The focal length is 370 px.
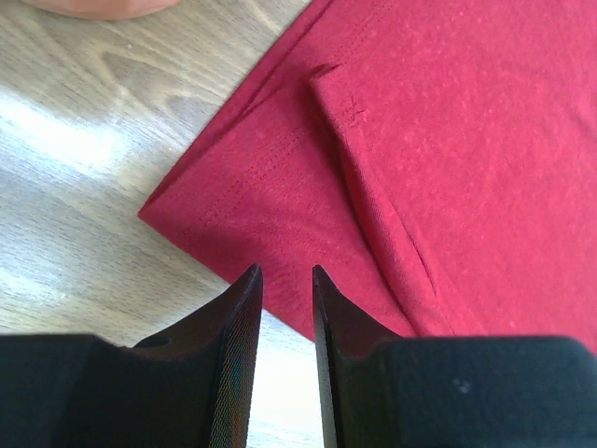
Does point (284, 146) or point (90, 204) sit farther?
point (284, 146)

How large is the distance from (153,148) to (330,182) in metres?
0.086

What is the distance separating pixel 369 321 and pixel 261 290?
63 millimetres

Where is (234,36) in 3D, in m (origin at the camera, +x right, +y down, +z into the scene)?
(-0.029, -0.085, 0.160)

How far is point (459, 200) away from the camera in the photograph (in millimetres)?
229

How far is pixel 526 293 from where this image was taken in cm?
26.9

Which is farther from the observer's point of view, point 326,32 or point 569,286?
point 569,286

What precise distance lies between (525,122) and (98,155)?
261 mm

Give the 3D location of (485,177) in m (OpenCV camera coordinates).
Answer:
(0.121, -0.033, 0.237)

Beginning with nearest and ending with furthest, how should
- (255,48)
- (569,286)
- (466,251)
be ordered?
1. (255,48)
2. (466,251)
3. (569,286)

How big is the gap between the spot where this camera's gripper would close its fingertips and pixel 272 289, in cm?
3.5

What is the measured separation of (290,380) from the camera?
0.630 ft

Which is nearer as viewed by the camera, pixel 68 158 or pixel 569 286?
pixel 68 158

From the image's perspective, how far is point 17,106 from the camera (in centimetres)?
13.1

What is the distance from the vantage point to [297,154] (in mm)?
178

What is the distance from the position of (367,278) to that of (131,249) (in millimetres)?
123

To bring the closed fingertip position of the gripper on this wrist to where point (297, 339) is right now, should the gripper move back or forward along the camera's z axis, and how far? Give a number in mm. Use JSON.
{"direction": "forward", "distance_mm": 42}

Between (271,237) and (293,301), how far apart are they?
1.41 inches

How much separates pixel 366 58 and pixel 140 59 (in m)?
0.110

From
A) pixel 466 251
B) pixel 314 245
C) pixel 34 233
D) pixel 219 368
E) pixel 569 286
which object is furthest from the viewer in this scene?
pixel 569 286

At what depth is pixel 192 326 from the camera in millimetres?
86

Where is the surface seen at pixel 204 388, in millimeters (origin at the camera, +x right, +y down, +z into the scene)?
(-17, 29, 65)

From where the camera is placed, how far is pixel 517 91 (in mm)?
241

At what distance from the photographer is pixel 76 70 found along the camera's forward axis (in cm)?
13.7

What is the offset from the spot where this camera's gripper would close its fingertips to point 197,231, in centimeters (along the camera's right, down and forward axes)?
(-4.0, -1.7, 1.2)

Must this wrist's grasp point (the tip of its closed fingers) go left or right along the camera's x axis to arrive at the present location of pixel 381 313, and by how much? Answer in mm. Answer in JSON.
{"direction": "right", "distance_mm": 53}

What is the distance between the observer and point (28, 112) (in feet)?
0.434
